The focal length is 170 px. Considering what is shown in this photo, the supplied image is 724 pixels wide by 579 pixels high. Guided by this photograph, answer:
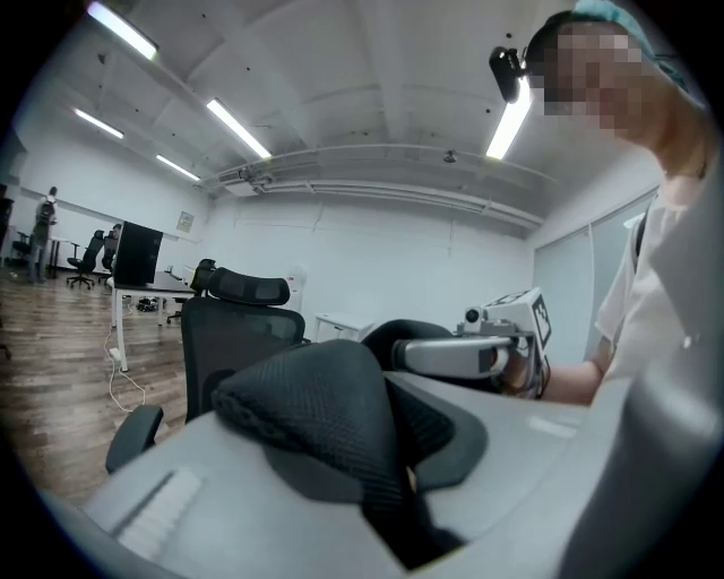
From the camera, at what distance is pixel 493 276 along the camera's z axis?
2.38 m

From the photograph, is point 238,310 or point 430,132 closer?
point 238,310

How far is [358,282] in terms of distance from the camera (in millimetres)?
2828

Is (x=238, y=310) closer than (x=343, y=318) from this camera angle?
Yes

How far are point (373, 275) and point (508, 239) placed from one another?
7.999 ft

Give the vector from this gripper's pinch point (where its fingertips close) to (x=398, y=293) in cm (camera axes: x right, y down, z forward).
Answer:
(48.2, 5.6, 255.9)

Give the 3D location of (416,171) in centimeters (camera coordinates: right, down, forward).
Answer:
(87.5, -206.5, 264.7)

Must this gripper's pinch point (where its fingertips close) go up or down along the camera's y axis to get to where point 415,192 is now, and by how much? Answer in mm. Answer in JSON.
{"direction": "up", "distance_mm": 1462}

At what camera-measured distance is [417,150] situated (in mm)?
2232

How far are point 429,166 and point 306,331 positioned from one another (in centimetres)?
370.8

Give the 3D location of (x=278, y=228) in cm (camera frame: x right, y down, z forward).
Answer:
(-191.5, -124.2, 332.2)

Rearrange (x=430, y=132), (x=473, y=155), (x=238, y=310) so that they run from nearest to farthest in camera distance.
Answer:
(x=238, y=310) → (x=473, y=155) → (x=430, y=132)

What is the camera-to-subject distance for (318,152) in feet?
8.94

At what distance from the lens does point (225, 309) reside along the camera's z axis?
596mm

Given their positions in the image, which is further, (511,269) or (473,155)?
(511,269)

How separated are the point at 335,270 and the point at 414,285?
136.5 centimetres

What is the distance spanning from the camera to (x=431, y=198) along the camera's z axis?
228.7 cm

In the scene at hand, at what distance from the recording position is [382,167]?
110.20 inches

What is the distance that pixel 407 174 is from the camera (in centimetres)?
268.3

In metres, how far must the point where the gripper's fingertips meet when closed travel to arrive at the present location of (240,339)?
0.77

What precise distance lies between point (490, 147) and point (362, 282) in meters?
2.48

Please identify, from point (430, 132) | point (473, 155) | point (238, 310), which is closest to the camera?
point (238, 310)

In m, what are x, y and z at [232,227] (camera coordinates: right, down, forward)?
(-3.566, -1.550, 3.667)

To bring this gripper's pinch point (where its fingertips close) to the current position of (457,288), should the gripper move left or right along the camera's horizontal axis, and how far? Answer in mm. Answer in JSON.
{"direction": "right", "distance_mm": 1395}

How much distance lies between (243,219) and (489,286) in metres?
5.50

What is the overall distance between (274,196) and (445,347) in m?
4.65

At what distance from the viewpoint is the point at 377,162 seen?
9.196ft
